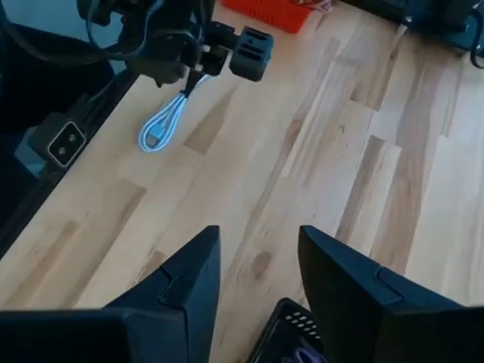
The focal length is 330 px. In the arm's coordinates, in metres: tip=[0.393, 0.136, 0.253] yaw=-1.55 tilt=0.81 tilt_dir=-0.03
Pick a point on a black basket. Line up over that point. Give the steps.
Black basket: pixel (290, 326)
Spot straight below the gripper: (229, 306)
Offset right in the picture ≈ 0.062 m
Offset up in the picture ≈ -0.019 m
Picture right, in the arm's axes = (cos(yaw), sin(yaw)) = (cos(-1.55), sin(-1.55)) = (0.021, -1.000)
Picture up, in the arm's axes = (-sin(yaw), cos(yaw)) = (1.000, 0.021)
Move = offset right · picture right + offset up · picture up = 0.062 · (0.021, -1.000) + (-0.019) · (1.000, 0.021) = (-0.018, -0.062) m
Target = tip + move = (0.393, 0.136) + (-0.018, -0.062) = (0.375, 0.074) m
Length of the move = √((-0.018)² + (-0.062)²) = 0.065 m
Already lined up (within 0.02 m)? 0.065 ≥ 0.02, so no
